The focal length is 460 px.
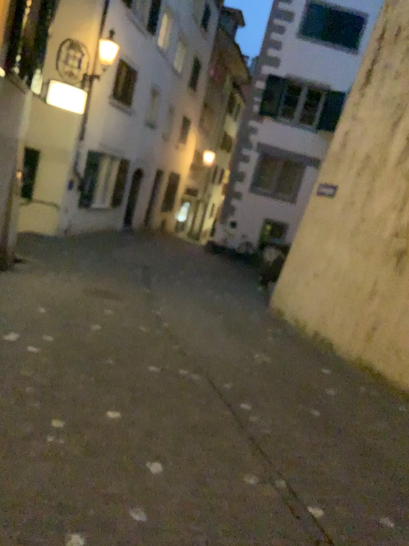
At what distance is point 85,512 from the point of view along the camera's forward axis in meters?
2.08

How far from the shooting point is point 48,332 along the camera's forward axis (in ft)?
15.1

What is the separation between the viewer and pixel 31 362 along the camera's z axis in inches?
145

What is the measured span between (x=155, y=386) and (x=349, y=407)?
1.95m

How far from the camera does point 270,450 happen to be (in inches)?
127

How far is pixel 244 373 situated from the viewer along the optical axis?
16.3ft

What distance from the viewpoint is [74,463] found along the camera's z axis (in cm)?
244

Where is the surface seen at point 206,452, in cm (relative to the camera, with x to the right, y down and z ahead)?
(2, 119, 296)

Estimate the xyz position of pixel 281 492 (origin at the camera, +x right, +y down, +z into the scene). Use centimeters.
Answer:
(45, 132, 269)

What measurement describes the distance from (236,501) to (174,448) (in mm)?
564

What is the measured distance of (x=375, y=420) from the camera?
428cm

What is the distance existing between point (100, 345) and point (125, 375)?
2.52ft

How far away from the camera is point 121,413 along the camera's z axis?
3197mm

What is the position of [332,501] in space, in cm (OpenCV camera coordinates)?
(76, 138, 272)

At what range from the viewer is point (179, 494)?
240 cm
